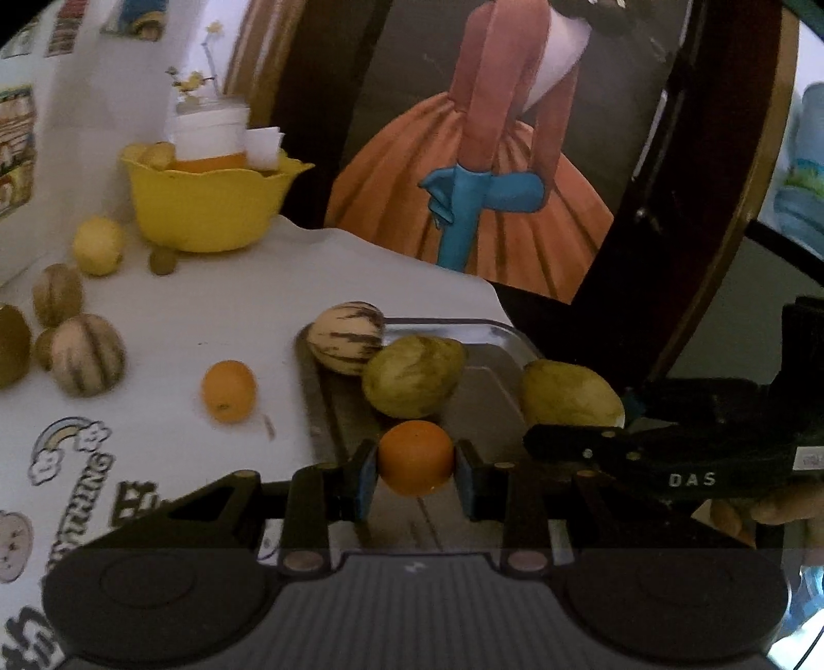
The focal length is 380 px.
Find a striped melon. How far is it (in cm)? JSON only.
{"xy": [346, 335], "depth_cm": 24.2}
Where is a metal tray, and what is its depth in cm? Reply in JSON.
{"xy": [495, 335], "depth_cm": 34.8}
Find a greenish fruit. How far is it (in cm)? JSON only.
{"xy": [412, 377], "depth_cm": 21.9}
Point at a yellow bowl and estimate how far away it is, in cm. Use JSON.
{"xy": [206, 206], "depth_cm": 29.1}
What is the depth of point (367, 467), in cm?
13.3
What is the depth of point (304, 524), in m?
0.07
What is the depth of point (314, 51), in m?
0.50
